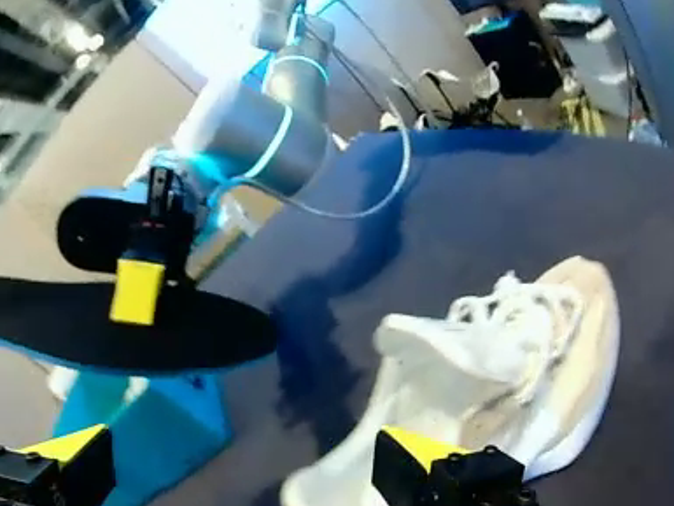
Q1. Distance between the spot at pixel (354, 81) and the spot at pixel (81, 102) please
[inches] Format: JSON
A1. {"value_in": 68.9}

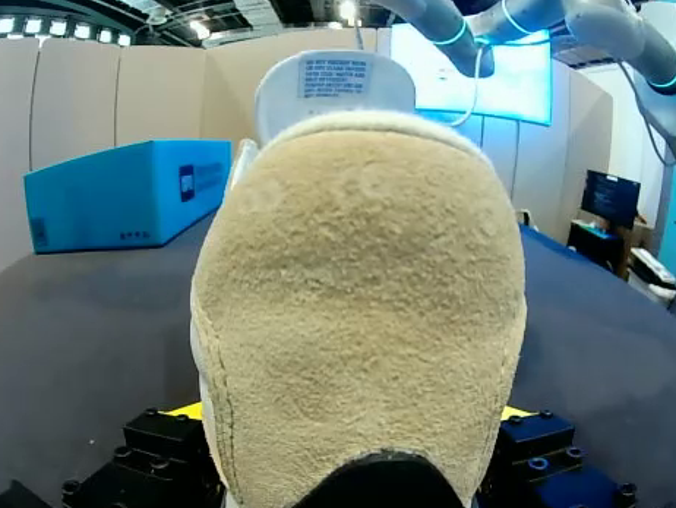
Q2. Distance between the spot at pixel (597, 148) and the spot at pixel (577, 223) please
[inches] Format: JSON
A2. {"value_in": 29.2}

